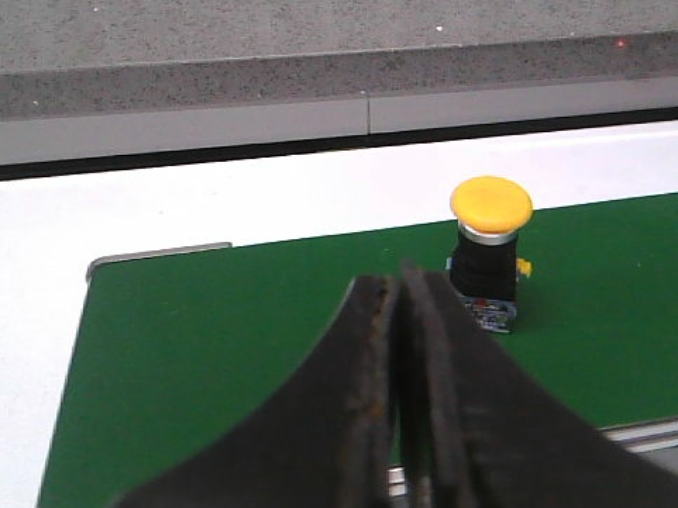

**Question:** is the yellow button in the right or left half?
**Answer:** right

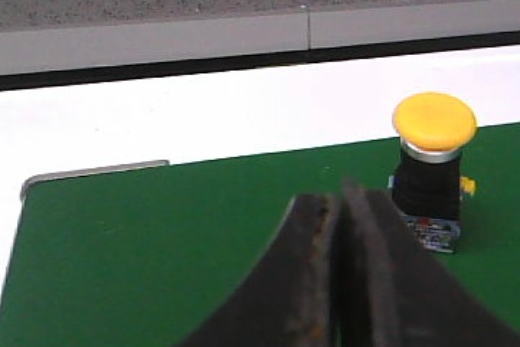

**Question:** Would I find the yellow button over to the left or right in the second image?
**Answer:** right

